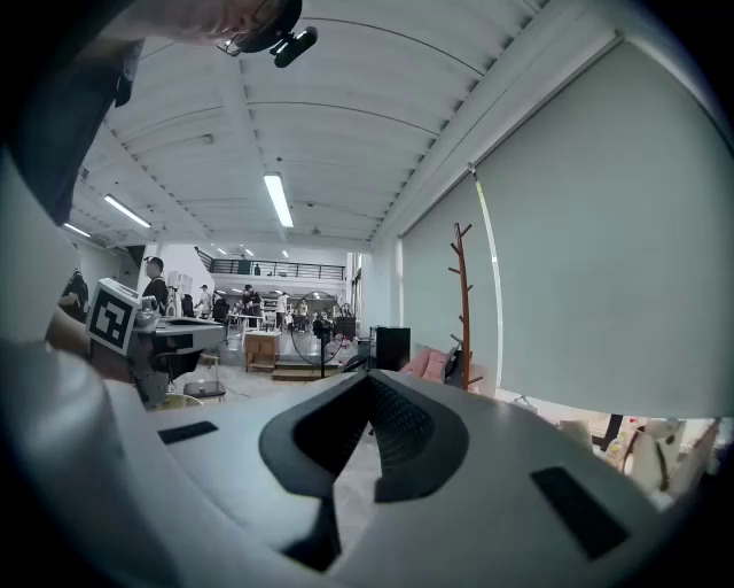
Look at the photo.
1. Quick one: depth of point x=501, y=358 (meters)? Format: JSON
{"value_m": 1.11}
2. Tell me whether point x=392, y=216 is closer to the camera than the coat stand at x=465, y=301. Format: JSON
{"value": false}
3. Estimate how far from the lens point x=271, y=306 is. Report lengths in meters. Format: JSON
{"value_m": 4.20}
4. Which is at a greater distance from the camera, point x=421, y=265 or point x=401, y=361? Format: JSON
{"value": "point x=421, y=265"}
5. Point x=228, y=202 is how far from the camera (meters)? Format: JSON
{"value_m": 2.40}
